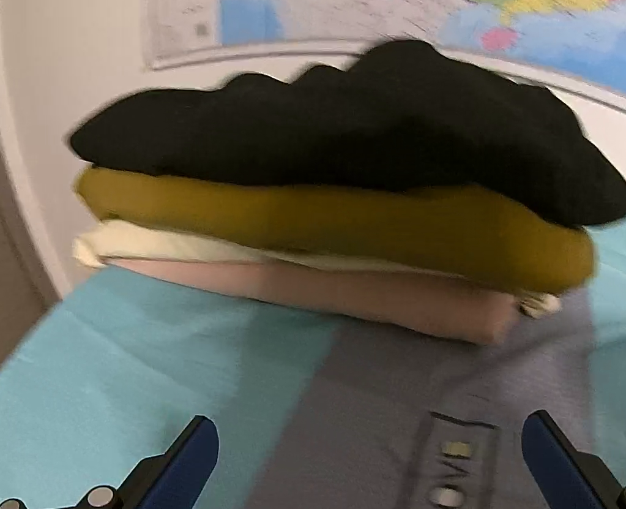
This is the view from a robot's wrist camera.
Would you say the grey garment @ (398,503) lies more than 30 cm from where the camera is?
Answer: No.
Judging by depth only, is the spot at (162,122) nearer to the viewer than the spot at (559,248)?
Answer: No.
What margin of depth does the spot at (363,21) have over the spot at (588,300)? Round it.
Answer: 13 cm.
